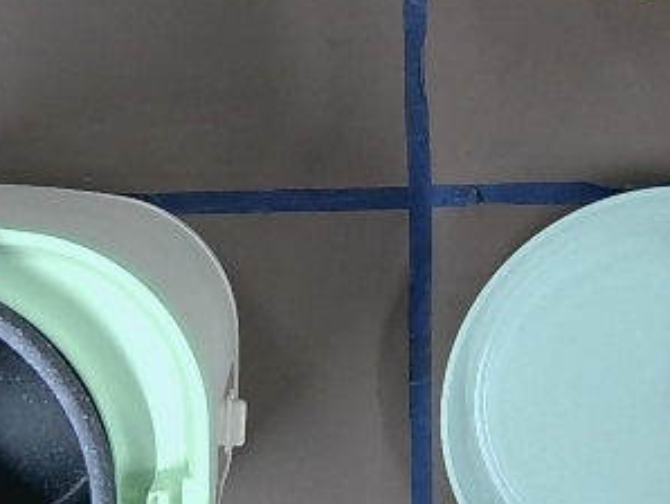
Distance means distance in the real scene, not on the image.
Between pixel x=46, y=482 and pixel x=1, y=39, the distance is 192 mm.
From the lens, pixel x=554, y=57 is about 451 mm away.
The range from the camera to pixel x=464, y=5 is 448 mm.
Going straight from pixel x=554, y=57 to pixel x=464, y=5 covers 45 mm.
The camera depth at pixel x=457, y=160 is 460 mm.
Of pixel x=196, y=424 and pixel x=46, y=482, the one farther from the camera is pixel x=46, y=482.
